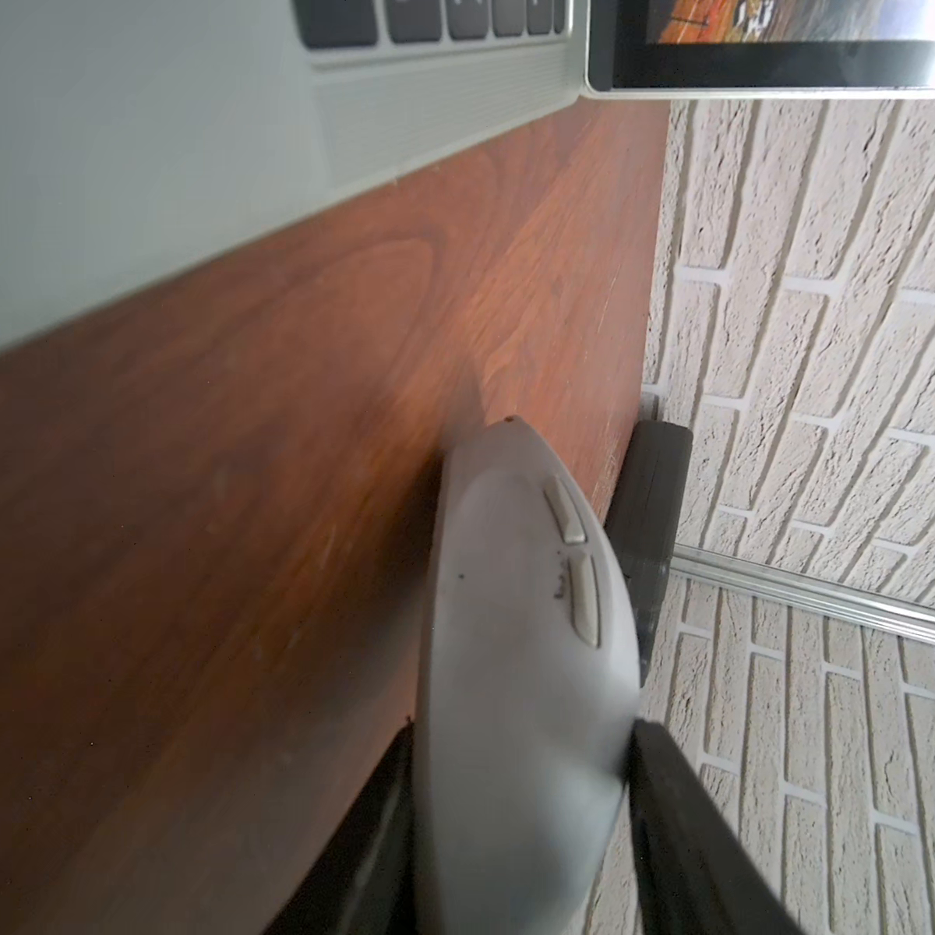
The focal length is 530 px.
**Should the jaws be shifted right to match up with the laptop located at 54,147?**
Nope

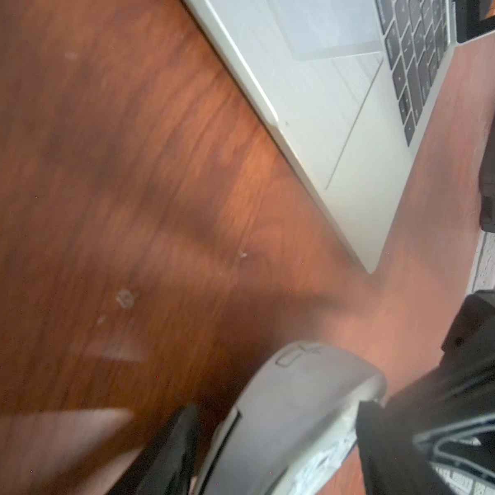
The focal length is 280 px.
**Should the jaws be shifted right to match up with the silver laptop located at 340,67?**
Yep

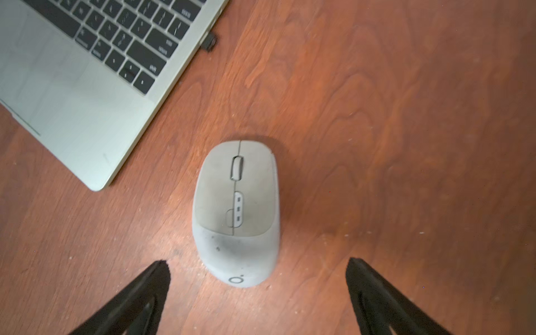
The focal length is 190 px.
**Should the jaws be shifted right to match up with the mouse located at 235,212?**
Nope

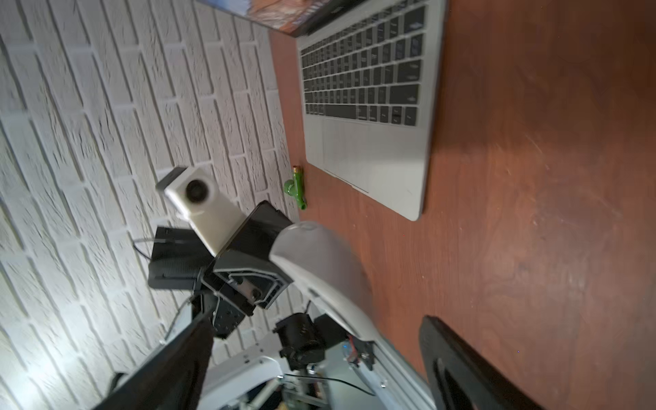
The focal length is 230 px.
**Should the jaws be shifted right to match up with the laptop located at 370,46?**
Yep

